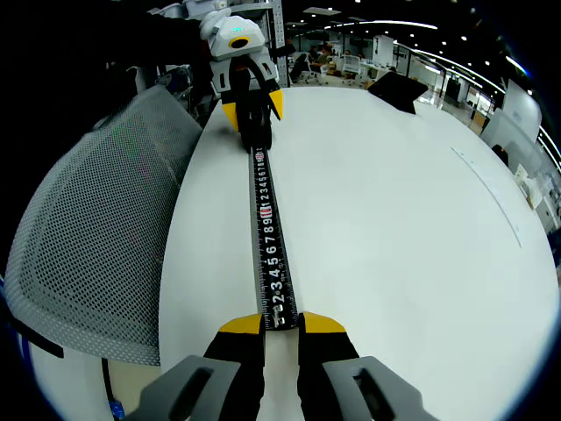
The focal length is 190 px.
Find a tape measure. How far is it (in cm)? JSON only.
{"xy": [279, 310], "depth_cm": 11.5}
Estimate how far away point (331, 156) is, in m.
0.22
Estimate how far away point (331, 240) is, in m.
0.15
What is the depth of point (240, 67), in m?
0.22
